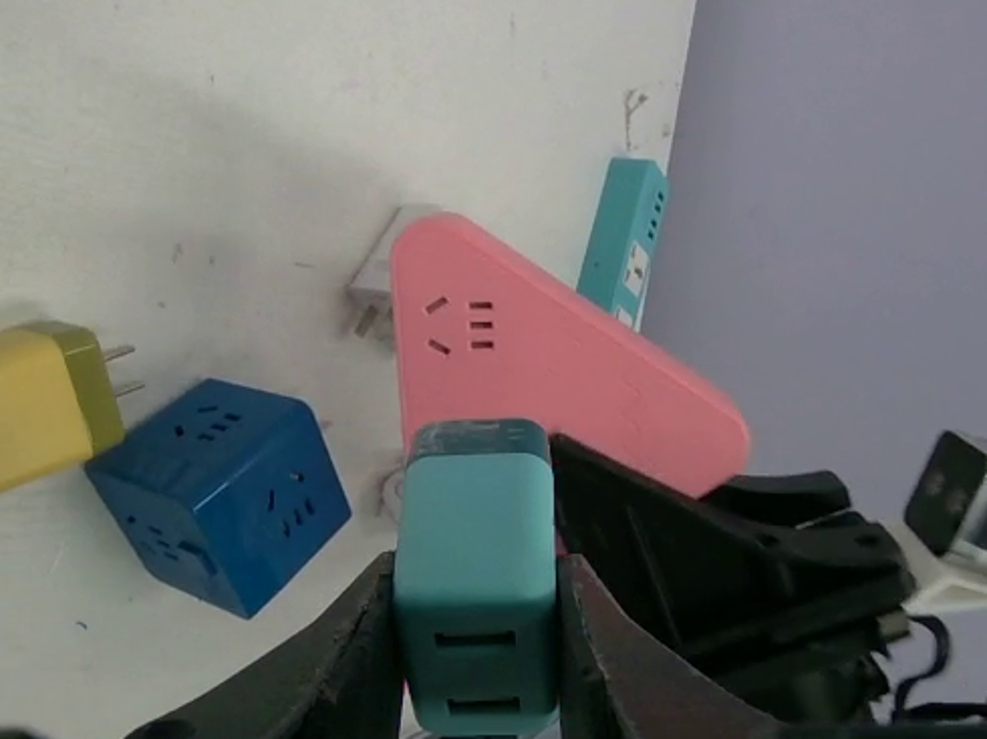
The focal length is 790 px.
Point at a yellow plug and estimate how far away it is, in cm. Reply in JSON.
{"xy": [13, 409], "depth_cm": 22.6}
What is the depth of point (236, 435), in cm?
27.3
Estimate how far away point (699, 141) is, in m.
0.719
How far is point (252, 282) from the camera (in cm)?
32.3
